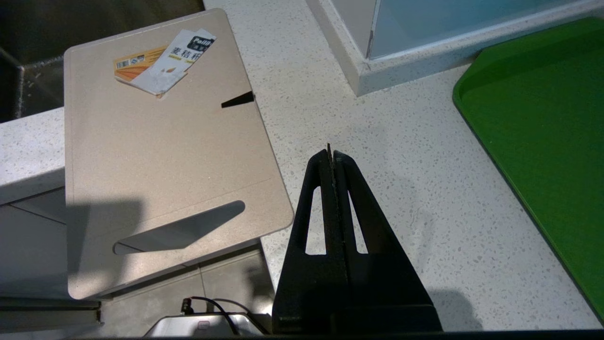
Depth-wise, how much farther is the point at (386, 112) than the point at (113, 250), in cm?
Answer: 5.4 cm
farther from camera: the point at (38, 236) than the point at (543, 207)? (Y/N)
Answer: Y
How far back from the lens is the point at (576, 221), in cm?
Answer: 32.7 cm
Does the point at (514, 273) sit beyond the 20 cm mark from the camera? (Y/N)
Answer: Y
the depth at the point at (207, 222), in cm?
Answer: 35.4 cm
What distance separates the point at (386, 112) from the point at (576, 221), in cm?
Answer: 24.2 cm
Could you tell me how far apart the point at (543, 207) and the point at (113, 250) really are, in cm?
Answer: 48.7 cm
